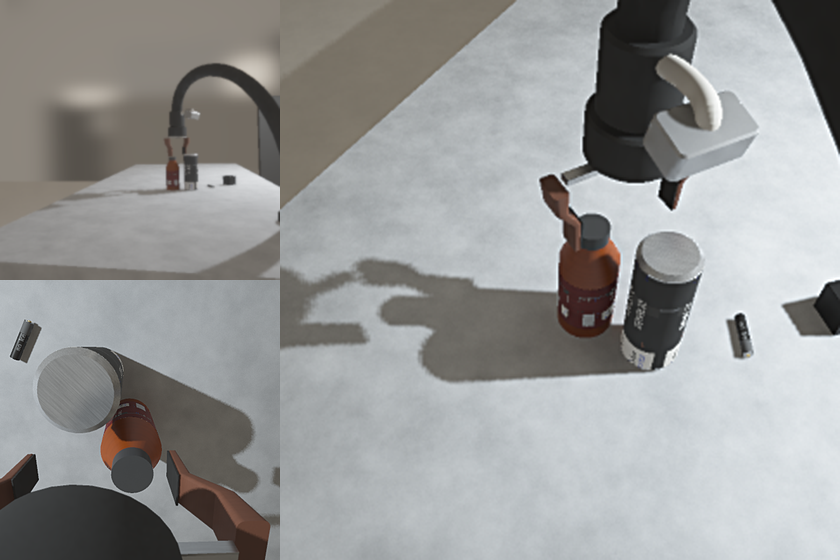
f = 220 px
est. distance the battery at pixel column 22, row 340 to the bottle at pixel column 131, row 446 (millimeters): 171
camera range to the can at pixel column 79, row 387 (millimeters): 127
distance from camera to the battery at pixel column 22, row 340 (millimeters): 230
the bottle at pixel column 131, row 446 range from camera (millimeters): 169
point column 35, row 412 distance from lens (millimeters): 266
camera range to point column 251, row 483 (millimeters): 316
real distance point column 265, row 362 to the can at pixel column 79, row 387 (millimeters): 232
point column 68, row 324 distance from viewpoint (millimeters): 237
